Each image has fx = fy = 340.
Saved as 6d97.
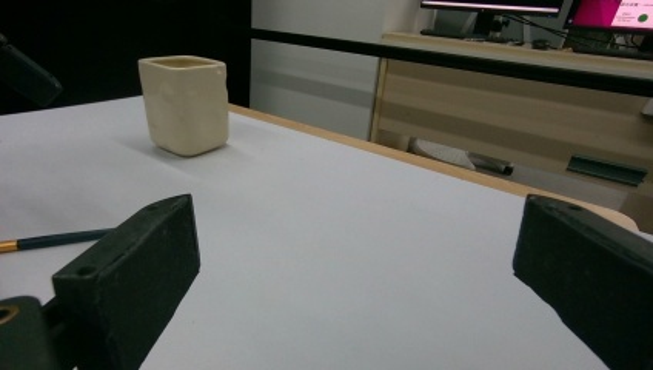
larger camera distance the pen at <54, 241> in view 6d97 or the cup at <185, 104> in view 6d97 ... The cup
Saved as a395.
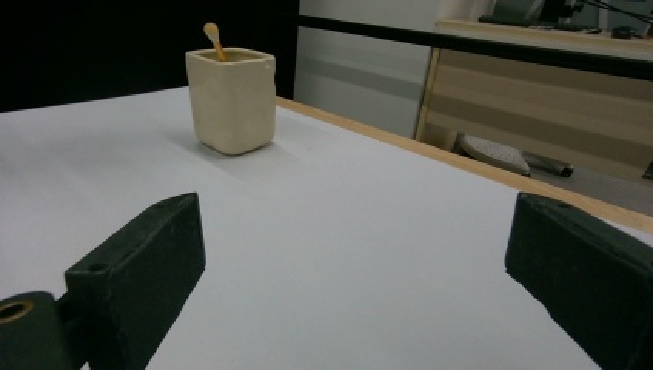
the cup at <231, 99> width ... 0.10 m
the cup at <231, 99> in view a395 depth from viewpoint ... 0.36 m
